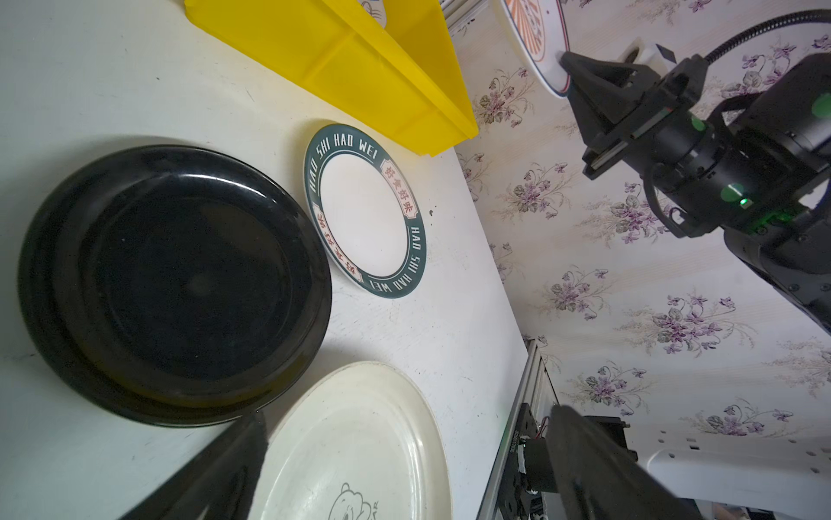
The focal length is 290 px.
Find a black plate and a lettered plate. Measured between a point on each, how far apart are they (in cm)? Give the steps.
Black plate: at (174, 282), depth ~ 15.9 cm
Lettered plate: at (368, 221), depth ~ 31.5 cm
Offset across the image ~ 9.6 cm
Depth offset = 31.5 - 15.9 = 15.6 cm
Straight-line distance = sqrt(offset across the image**2 + depth offset**2) = sqrt(9.6**2 + 15.6**2) = 18.3 cm
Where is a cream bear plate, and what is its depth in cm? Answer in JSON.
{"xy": [356, 463], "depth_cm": 22.1}
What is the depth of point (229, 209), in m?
0.192
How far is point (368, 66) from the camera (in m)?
0.284
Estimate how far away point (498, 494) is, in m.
0.370
